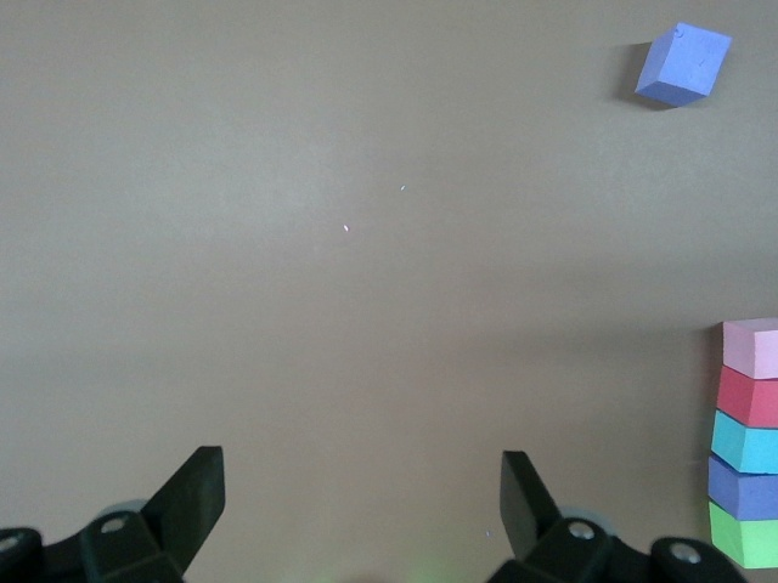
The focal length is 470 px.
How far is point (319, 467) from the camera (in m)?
0.67
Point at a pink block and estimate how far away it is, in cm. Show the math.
Position in the image: (749, 339)
Endpoints: (750, 320), (750, 377)
Size in pixels = 377 - 320 = 57 px
Real size ≈ 7.2 cm
Depth = focal length × real size / size in pixels = 470 × 7.2 / 57 = 59.4 cm
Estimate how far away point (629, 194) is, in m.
0.59
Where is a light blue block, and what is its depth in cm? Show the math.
Position in the image: (685, 60)
Endpoints: (648, 52), (716, 76)
Size in pixels = √((716 - 648)² + (76 - 52)²) = 72 px
Real size ≈ 7.9 cm
Depth = focal length × real size / size in pixels = 470 × 7.9 / 72 = 51.6 cm
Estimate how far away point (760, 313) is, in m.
0.61
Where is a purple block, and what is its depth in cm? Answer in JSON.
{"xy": [747, 497], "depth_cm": 58.6}
